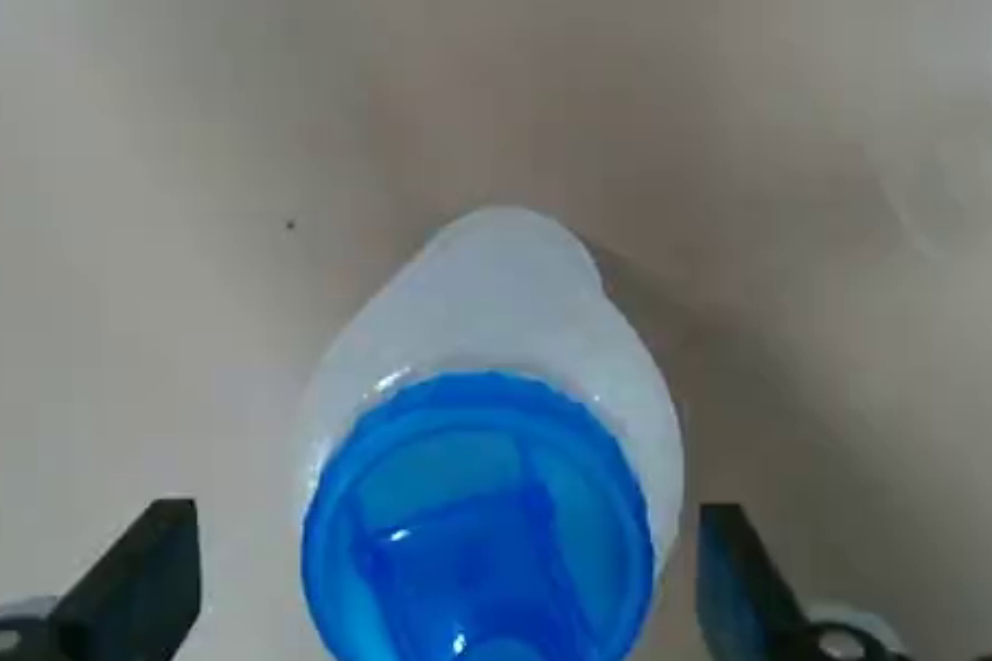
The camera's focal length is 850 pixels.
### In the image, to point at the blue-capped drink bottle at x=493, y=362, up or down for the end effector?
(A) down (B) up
B

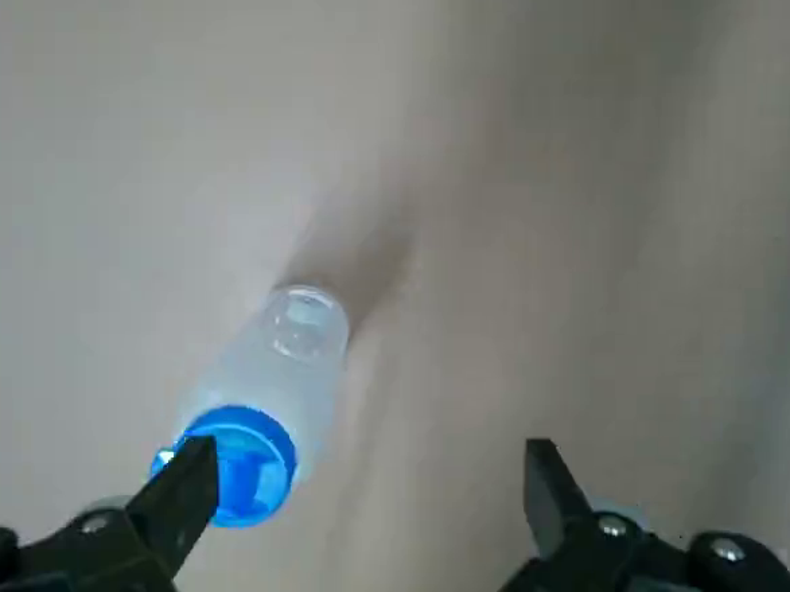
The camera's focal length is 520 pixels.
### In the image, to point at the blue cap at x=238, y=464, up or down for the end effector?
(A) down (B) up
A

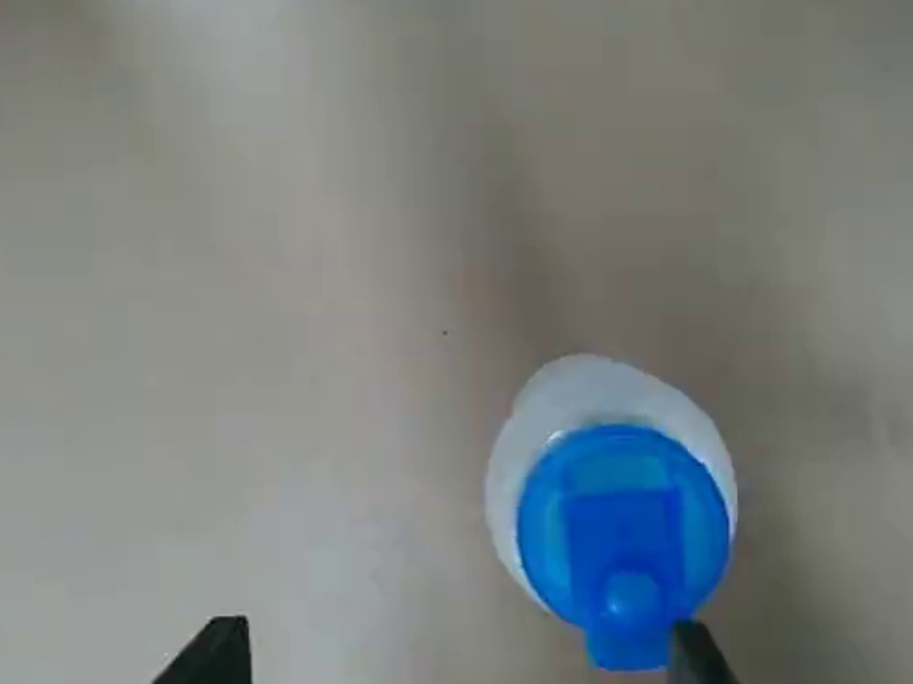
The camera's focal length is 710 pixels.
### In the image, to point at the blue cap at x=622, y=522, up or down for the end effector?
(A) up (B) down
A

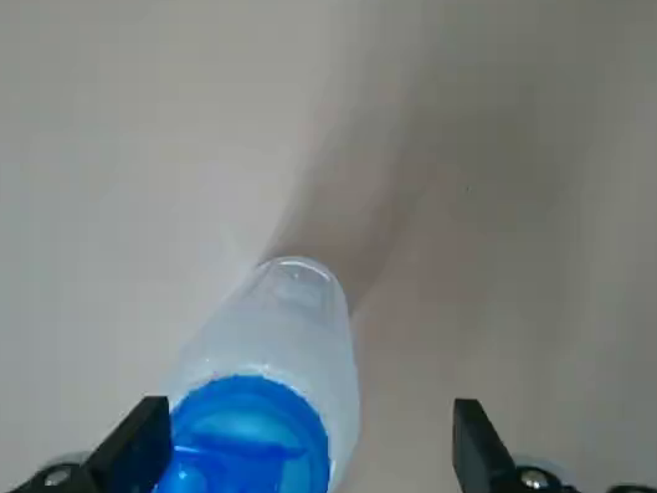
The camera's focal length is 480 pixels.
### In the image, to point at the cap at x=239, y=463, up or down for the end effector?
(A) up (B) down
B

